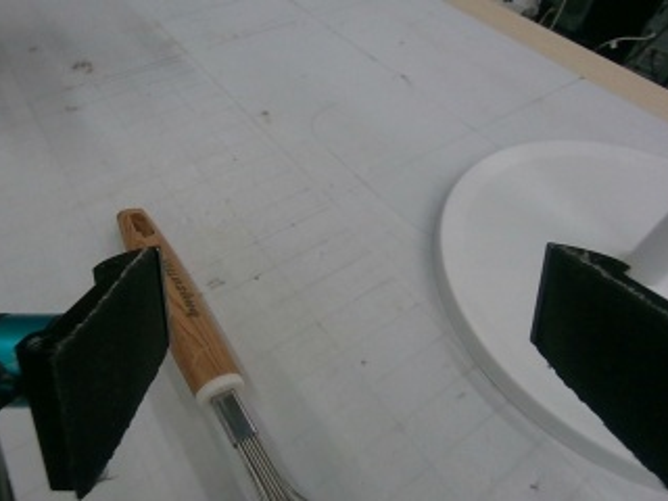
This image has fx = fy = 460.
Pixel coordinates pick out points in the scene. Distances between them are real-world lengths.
est. distance the point at (x=610, y=280) to the point at (x=468, y=443)	13.2 centimeters
est. distance the point at (x=99, y=57) to the point at (x=30, y=472)	31.2 centimeters
est. distance the point at (x=397, y=343) to the point at (x=115, y=399)	15.9 centimeters
depth at the point at (x=99, y=57)	35.1 centimeters
